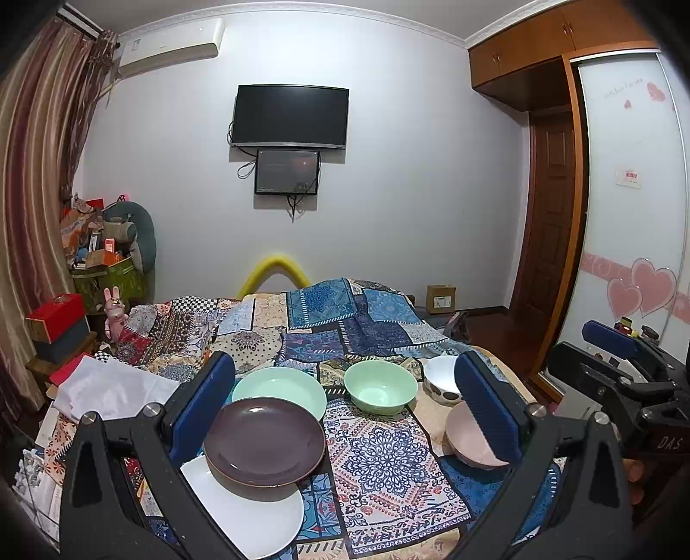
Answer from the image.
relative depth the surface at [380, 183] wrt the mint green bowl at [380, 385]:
1.19 m.
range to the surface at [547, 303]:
1.73 m.
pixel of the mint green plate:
[280, 387]
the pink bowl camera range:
0.36 m.
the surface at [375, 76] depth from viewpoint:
1.46 m.
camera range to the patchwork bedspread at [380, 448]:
0.36 m.
